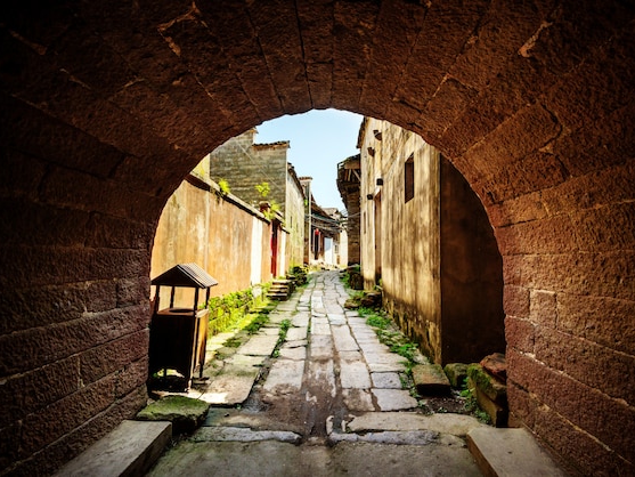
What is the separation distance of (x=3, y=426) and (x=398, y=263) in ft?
20.0

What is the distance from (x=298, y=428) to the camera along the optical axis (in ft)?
9.13

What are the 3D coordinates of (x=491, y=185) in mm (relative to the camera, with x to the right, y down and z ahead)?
(1322, -400, 2410)

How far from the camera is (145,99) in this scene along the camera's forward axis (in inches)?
69.7

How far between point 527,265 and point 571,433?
3.47 ft

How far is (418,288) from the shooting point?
16.5ft

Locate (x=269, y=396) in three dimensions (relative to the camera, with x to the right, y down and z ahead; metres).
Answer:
(-0.52, 1.71, 3.43)

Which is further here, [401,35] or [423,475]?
[423,475]

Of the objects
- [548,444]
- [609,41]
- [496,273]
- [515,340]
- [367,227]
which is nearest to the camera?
[609,41]

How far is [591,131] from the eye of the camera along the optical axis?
1.54 m

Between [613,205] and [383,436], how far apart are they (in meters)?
2.26

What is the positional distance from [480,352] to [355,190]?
17471 mm

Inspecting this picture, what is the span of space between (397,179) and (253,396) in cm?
522

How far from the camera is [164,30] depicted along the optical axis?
1427 millimetres

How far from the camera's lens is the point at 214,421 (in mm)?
2837

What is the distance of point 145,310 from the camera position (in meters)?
2.68

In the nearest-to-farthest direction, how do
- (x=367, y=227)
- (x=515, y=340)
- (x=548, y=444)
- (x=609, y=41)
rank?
(x=609, y=41)
(x=548, y=444)
(x=515, y=340)
(x=367, y=227)

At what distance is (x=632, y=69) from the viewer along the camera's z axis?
1.24 metres

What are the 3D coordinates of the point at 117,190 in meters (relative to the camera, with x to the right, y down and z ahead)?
(-1.36, -0.33, 2.16)

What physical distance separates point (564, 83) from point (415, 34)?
2.37ft

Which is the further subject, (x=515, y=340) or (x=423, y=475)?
(x=515, y=340)

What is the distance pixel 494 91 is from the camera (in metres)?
1.72

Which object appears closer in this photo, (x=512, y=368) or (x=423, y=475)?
(x=423, y=475)
